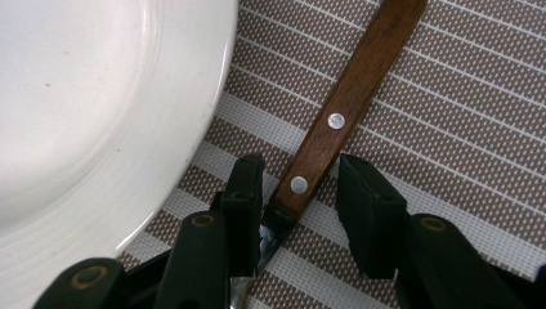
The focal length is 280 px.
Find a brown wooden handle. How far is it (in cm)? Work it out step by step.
Location: (398, 14)
Edge pixels: (331, 92), (365, 112)
Size in the image = √((365 - 331)² + (112 - 92)²) = 39 px
Real size ≈ 1.2 cm
Depth = focal length · real size / size in the image = 280 · 1.2 / 39 = 8.6 cm
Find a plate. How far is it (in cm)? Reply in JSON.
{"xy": [115, 65], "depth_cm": 12.0}
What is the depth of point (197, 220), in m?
0.067
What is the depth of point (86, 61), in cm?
12.3
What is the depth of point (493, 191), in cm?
10.8
